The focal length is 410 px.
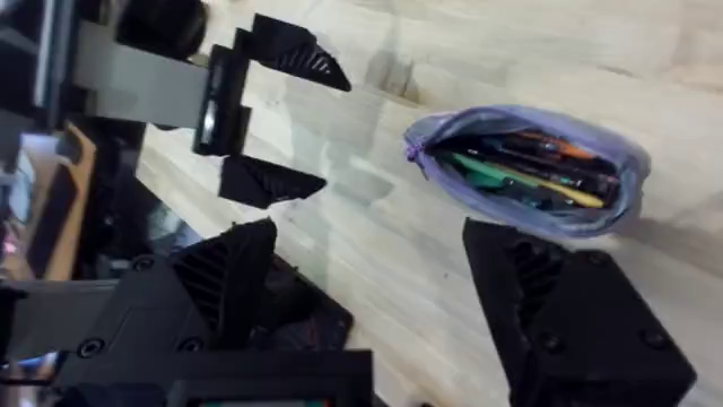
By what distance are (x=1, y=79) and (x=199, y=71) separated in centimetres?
13.3

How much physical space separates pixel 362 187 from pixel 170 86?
0.271 metres

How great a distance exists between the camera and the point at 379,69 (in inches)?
20.93

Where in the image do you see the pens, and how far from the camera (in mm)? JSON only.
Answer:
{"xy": [531, 170], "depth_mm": 389}

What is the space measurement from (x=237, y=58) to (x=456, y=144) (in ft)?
0.737

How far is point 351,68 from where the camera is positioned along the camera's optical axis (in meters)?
0.558

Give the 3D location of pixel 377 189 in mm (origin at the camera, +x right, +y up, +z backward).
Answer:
(14, 11, -532)

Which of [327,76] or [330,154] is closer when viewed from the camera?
[327,76]

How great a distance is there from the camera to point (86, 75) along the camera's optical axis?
28.5cm

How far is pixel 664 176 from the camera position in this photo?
355mm

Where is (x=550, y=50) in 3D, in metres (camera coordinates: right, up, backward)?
(0.183, 0.147, -0.411)

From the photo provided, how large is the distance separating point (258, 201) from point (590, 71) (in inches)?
13.43

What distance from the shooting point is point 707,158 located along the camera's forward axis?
0.339 metres

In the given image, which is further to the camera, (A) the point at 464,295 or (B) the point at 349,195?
(B) the point at 349,195

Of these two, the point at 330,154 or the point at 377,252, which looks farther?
the point at 330,154

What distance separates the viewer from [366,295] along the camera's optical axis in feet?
1.784

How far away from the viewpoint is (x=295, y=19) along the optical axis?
622 millimetres

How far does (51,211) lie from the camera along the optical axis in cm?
139.0
